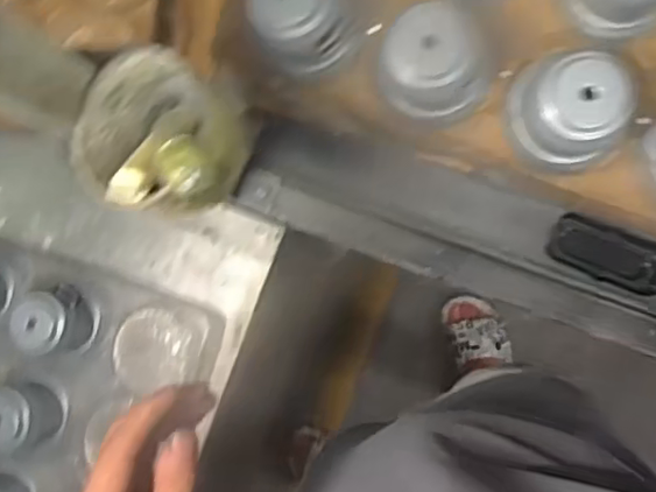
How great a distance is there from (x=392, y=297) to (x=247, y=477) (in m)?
0.486

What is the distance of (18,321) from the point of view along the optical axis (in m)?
0.770

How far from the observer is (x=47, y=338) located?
0.752 meters

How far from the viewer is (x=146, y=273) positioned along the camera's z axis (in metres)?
0.838

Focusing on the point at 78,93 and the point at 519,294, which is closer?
the point at 78,93

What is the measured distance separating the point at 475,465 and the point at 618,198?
0.260 metres

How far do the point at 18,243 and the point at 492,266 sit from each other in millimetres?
553

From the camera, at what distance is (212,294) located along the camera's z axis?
835 mm

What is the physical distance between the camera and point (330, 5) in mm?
523

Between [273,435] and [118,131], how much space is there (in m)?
1.139

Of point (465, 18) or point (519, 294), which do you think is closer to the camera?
point (465, 18)

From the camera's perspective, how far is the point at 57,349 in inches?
30.62

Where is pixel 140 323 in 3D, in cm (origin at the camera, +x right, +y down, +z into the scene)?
(-21.6, 8.9, 82.9)

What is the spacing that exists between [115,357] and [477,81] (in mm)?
525

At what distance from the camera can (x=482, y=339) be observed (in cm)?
152.7

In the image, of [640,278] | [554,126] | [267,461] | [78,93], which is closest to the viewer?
[78,93]

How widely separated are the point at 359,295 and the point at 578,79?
109.8 centimetres

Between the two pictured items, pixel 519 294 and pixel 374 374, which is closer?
pixel 519 294

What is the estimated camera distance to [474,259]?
743 mm

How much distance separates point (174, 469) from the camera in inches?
15.60

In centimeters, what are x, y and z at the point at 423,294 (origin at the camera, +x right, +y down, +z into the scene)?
(21.4, 10.8, 161.5)

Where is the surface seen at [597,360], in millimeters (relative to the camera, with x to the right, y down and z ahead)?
(577, 246, 1549)

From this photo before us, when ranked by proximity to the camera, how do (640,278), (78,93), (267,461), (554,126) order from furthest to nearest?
1. (267,461)
2. (640,278)
3. (554,126)
4. (78,93)
